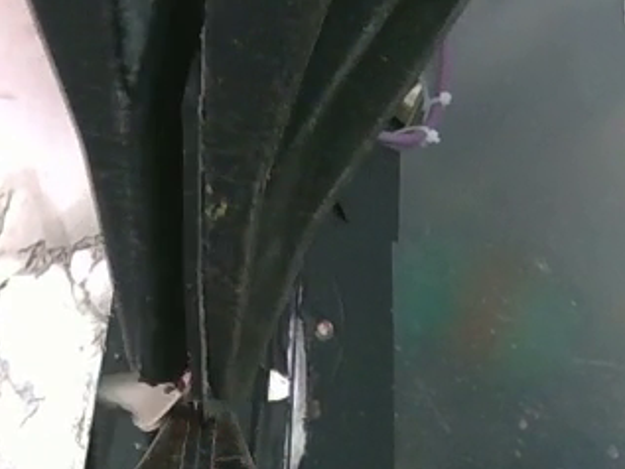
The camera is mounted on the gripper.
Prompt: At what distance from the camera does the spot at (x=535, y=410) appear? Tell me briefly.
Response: Somewhere near 467 mm.

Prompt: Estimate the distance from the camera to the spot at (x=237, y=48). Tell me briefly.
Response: 83 mm.

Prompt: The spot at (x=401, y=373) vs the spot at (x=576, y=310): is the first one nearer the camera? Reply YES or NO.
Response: YES

